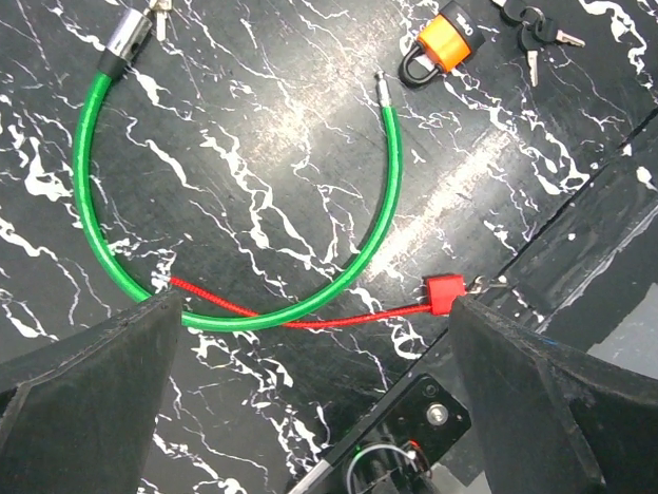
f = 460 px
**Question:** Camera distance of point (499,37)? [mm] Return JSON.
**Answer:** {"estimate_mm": 414}

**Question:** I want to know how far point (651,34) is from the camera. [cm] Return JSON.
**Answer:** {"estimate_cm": 42.5}

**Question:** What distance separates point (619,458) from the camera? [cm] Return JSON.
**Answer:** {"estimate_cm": 6.6}

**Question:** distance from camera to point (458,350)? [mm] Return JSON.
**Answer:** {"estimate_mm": 143}

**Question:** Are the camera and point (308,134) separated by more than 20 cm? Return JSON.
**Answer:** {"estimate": true}

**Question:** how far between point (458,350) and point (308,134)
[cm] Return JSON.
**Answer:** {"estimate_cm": 30.1}

